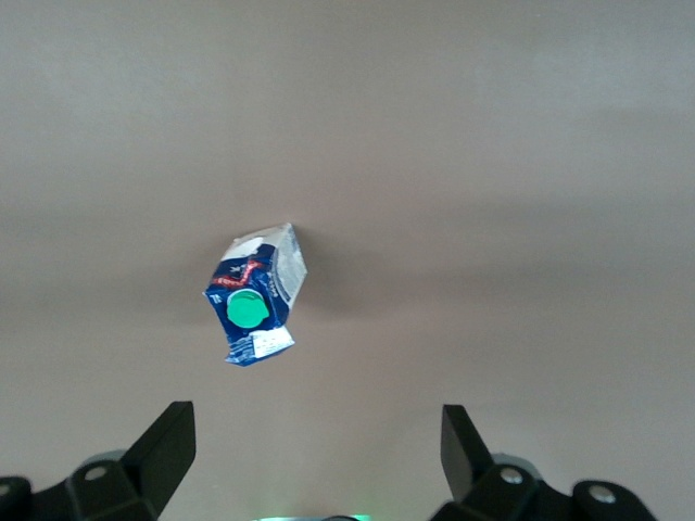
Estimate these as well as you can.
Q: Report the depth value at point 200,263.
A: 54.3 cm from the camera.
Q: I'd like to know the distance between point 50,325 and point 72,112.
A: It comes to 28.2 cm.
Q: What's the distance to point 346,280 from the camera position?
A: That's 55.9 cm.
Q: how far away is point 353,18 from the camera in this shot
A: Roughly 46.4 cm.
